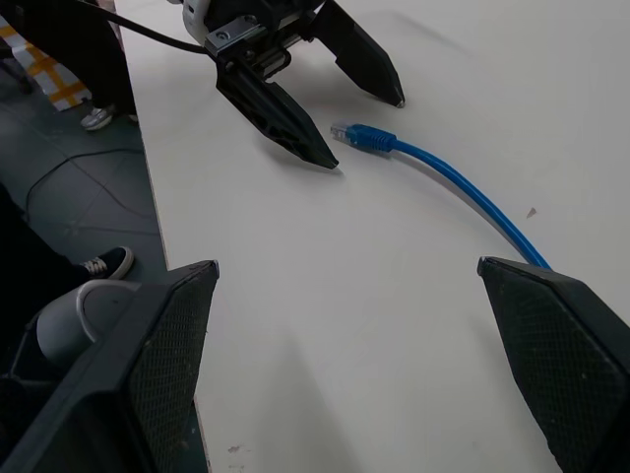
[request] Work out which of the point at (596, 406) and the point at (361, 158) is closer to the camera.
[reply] The point at (596, 406) is nearer.
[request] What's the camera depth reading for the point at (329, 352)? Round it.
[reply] The camera is 0.16 meters from the point at (329, 352).
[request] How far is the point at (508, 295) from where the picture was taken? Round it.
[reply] 0.09 meters.
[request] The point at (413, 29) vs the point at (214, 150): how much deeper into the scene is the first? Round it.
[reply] About 0.05 meters further away.
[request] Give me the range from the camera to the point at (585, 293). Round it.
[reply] Somewhere near 0.07 meters.
